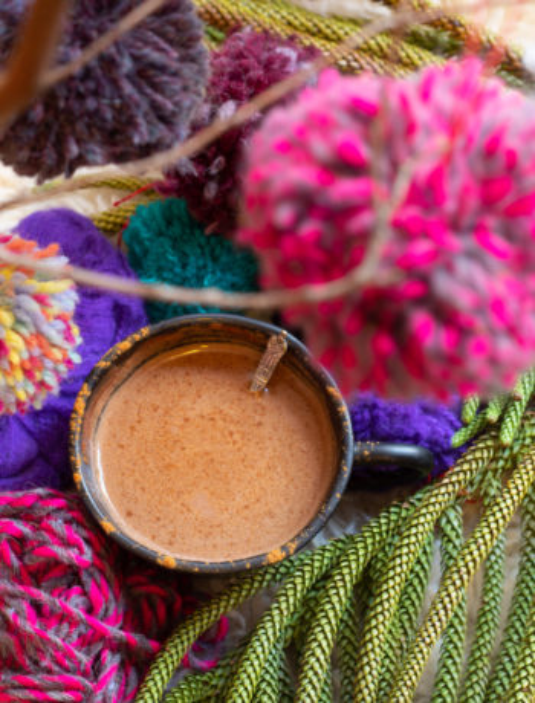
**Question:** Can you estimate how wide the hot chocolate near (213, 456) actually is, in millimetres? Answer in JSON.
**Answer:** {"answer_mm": 82}

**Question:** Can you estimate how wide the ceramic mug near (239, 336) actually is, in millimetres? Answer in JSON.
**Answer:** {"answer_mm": 87}

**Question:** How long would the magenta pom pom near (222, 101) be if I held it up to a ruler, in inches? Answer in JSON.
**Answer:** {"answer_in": 2.4}

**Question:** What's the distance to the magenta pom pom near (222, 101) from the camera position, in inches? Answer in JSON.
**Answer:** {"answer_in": 14.1}

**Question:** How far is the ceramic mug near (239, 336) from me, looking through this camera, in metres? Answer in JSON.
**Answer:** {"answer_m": 0.409}

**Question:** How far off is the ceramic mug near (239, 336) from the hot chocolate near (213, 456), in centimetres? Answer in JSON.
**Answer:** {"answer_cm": 4.2}

